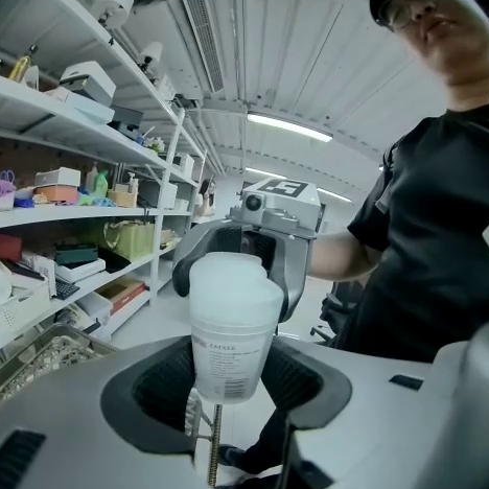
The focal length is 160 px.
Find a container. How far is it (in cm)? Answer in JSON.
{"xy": [236, 304], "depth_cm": 7.5}
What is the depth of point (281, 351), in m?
0.087
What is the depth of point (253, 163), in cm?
402.2
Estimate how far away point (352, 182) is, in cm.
342.7
